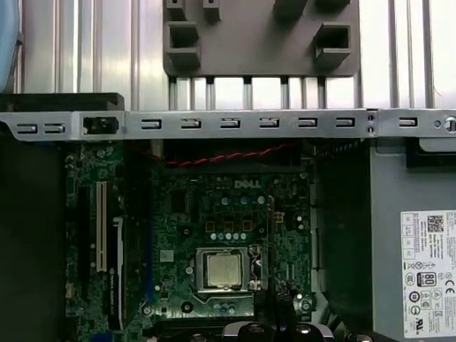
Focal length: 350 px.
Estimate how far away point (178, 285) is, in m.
0.345
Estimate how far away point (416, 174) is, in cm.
21.6
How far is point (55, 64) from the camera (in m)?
0.360
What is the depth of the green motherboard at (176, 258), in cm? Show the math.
Actual span ≈ 24.1 cm
Opposite edges: (67, 258), (310, 258)
Span in the image = 310 - 67 = 243 px
Distance = focal length · actual span / span in the image = 350 · 24.1 / 243 = 34.7 cm
